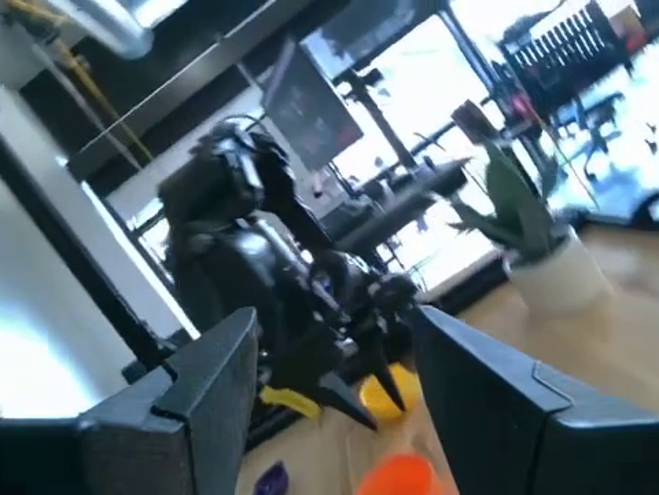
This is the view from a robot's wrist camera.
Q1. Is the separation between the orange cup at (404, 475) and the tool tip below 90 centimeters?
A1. Yep.

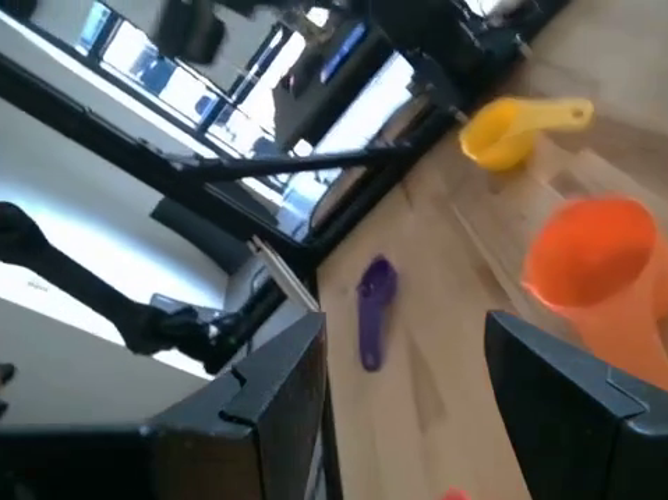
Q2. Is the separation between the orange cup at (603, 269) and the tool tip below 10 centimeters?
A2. Nope.

